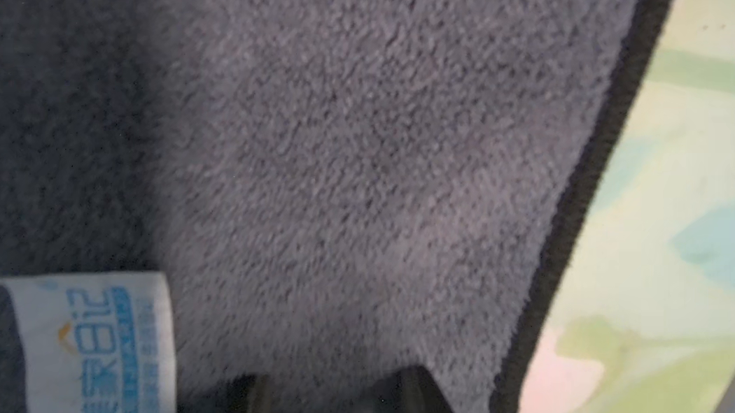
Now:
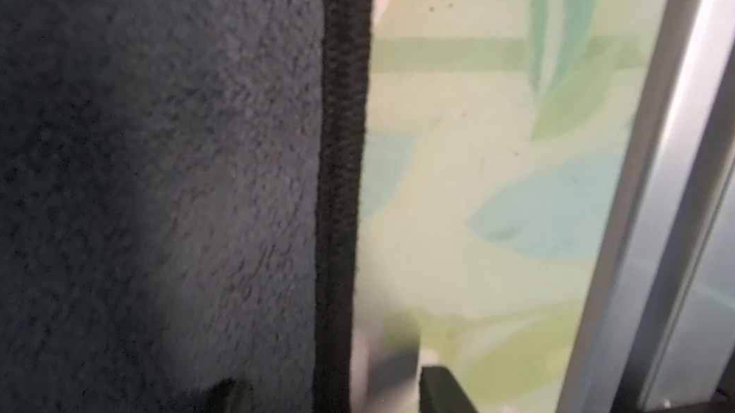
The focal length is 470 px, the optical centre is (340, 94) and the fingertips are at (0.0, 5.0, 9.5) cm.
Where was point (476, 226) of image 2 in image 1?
[678, 244]
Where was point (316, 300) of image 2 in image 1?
[529, 289]
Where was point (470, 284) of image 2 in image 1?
[656, 301]
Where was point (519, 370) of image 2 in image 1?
[672, 399]
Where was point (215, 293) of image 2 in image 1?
[448, 264]
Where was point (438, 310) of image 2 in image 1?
[618, 322]
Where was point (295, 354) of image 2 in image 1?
[495, 339]
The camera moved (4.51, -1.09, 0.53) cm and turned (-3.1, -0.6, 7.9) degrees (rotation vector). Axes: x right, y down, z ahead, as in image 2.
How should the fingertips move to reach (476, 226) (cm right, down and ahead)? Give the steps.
Same point in image 1: (678, 244)
Lens distortion: small
With the camera's turn undone = (678, 244) rotated by (3.1, 0.6, -7.9) degrees = (697, 170)
Parallax in x = 697 - 476 = 221 px
Pixels from centre = 697 - 340 = 357 px
Depth = (focal length · move right - pixels from centre · move ahead) / parallax = (470 · 4.51 - 357 · 0.53) / 221 = (2119.7 - 189.21) / 221 = 1930.49 / 221 = 8.7 cm
Right of the camera ≈ 2.5 cm
Down from the camera ≈ 2.3 cm
Offset = (right, down, depth) - fingertips = (2.5, 2.3, 8.7) - (0.0, 5.0, 9.5) = (2.5, -2.7, -0.8) cm
If I closed now, would that point be between the fingertips? no
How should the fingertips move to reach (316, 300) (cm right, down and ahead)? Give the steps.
Same point in image 1: (529, 289)
Lens distortion: small
With the camera's turn undone = (529, 289) rotated by (3.1, 0.6, -7.9) degrees = (554, 233)
Parallax in x = 554 - 316 = 238 px
Pixels from centre = 554 - 340 = 214 px
Depth = (focal length · move right - pixels from centre · move ahead) / parallax = (470 · 4.51 - 214 · 0.53) / 238 = (2119.7 - 113.42) / 238 = 2006.28 / 238 = 8.4 cm
Right of the camera ≈ -0.4 cm
Down from the camera ≈ 3.5 cm
Offset = (right, down, depth) - fingertips = (-0.4, 3.5, 8.4) - (0.0, 5.0, 9.5) = (-0.4, -1.5, -1.1) cm
If I closed now, would that point be between the fingertips? no
